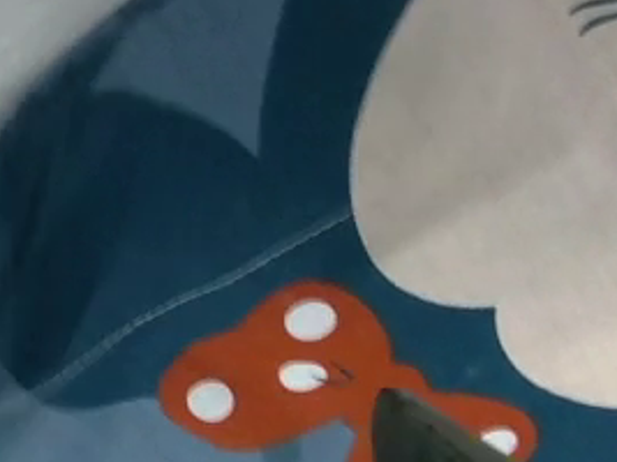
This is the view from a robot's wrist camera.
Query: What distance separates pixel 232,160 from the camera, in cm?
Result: 16.1cm
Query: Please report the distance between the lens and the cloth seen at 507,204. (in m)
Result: 0.172m
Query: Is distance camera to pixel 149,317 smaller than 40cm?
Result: yes
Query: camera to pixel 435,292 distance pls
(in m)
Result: 0.180m
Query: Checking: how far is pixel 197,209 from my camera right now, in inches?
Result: 6.5in
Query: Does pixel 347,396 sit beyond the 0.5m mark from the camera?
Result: no
